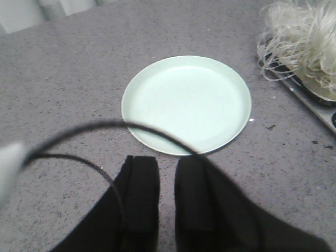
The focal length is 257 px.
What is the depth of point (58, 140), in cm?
37.9
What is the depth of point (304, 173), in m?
0.312
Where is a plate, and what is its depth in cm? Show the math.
Pixel: (186, 105)
Edges: (136, 75), (246, 123)
Size in pixels = sqrt((246 - 136)**2 + (123 - 75)**2) = 120 px
Real size ~ 18.7 cm
Depth = focal length * real size / size in pixels = 257 * 18.7 / 120 = 40.0 cm
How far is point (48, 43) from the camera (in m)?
0.538
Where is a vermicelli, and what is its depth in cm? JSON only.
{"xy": [304, 36], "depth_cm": 33.5}
